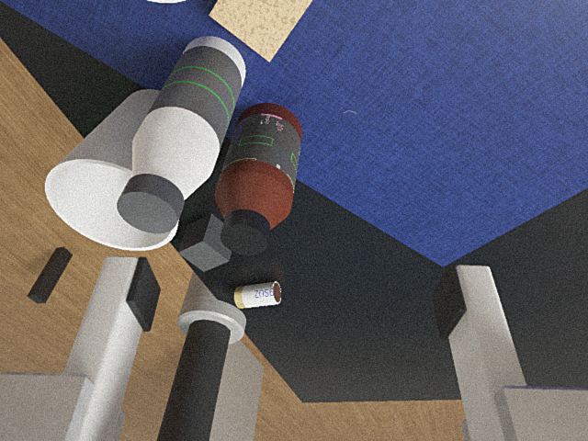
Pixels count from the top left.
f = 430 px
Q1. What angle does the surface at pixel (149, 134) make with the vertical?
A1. 19°

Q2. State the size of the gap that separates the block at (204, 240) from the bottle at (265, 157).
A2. 0.095 m

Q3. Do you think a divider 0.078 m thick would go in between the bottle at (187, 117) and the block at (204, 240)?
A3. yes

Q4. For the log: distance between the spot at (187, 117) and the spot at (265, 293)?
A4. 0.295 m

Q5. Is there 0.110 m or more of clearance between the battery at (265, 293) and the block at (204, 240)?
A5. no

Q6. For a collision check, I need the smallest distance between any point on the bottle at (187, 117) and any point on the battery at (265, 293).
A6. 0.239 m

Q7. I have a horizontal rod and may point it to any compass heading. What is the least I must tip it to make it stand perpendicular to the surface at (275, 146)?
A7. 0°

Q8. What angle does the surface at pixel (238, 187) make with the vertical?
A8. 31°

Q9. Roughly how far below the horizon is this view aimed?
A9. 42°

